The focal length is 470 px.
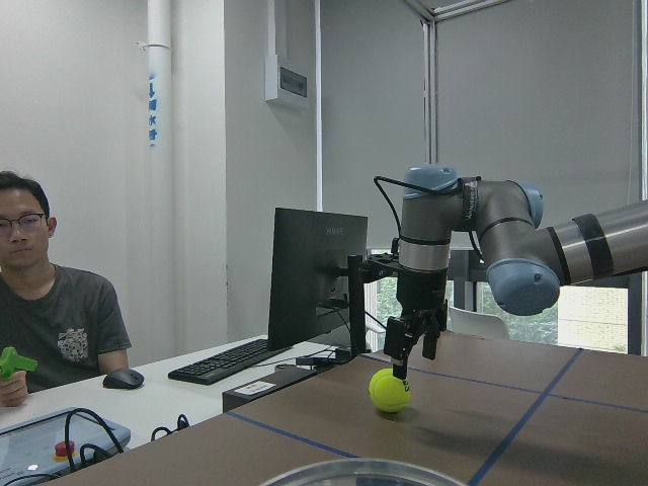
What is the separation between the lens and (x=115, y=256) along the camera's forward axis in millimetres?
2503

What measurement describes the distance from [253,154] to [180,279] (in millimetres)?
794

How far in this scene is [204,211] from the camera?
8.087 ft

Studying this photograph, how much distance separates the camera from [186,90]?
2.501 m

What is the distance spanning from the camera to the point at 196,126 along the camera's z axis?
2.470 m

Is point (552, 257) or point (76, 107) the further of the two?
point (76, 107)

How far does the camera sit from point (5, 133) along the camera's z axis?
2.107 m

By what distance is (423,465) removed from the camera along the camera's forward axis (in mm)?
586

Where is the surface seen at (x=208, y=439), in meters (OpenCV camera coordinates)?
(-0.162, 0.273, 0.658)

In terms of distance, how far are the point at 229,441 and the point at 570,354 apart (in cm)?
82.5

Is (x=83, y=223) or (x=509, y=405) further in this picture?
(x=83, y=223)

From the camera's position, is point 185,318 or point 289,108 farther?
point 289,108

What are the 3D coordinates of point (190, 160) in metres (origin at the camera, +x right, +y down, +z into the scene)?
(-0.708, -0.450, 2.502)

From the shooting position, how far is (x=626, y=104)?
69.65 inches

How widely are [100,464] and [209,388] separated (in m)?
0.610

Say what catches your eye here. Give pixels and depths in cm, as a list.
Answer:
- ball [390, 389]: 73.5 cm
- operator [56, 305]: 127.9 cm
- monitor [319, 263]: 119.6 cm

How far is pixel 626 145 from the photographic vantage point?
177.6 cm

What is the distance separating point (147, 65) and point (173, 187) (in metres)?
0.699
